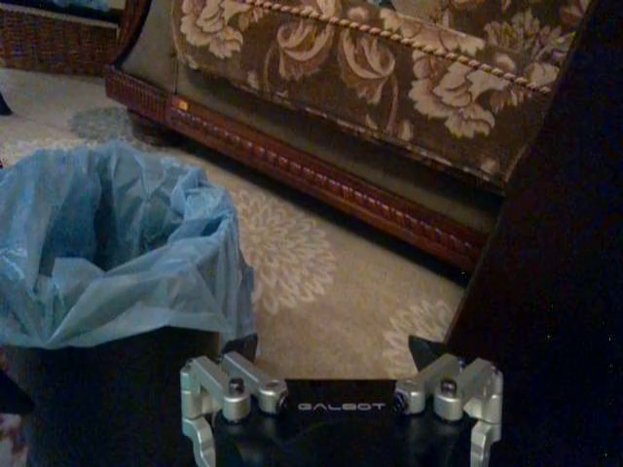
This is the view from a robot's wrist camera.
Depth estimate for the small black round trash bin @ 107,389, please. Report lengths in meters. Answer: The small black round trash bin @ 107,389 lies at roughly 0.302m from the camera.
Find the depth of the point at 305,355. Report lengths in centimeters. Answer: From the lens, the point at 305,355 is about 63.3cm away.
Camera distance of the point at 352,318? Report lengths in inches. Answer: Looking through the camera, the point at 352,318 is about 28.9in away.
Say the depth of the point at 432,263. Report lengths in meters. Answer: The camera sees the point at 432,263 at a depth of 0.988m.
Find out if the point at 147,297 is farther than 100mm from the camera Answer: Yes
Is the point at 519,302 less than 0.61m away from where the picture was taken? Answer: Yes
